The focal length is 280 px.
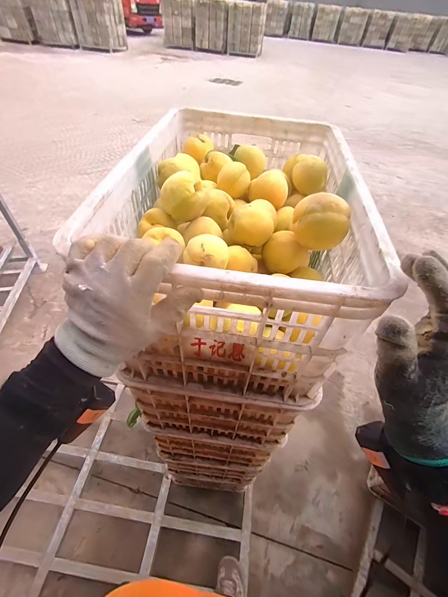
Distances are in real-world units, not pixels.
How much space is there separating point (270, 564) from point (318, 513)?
1.066 ft

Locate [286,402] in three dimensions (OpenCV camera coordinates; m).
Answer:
(0.101, 0.170, 0.449)

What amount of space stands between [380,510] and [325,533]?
0.282 meters

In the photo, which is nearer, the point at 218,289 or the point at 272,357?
the point at 218,289

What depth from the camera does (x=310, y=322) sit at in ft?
1.010

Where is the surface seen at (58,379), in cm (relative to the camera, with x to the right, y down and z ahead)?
(-15.4, 7.6, 25.7)

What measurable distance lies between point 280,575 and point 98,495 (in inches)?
34.01

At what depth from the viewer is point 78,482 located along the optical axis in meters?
1.219

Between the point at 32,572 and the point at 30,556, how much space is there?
59mm

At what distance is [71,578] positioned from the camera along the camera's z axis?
1041mm

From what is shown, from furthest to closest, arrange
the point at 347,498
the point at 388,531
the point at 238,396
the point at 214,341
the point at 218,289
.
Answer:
the point at 347,498
the point at 388,531
the point at 238,396
the point at 214,341
the point at 218,289

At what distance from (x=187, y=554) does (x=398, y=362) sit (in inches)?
58.57

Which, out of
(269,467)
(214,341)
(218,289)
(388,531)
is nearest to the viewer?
(218,289)

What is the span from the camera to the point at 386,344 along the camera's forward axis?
0.220m

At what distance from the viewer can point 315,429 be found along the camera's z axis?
5.073 feet

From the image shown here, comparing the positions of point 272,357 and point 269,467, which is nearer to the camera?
point 272,357

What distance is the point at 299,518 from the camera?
1.357 m

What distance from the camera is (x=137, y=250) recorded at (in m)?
0.245

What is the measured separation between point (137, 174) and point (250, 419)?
48.7 cm

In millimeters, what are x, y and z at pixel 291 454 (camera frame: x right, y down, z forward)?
(376, 866, 1528)

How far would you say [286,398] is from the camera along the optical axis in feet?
1.468

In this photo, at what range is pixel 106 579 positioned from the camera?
3.452 ft

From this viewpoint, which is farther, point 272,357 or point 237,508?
point 237,508
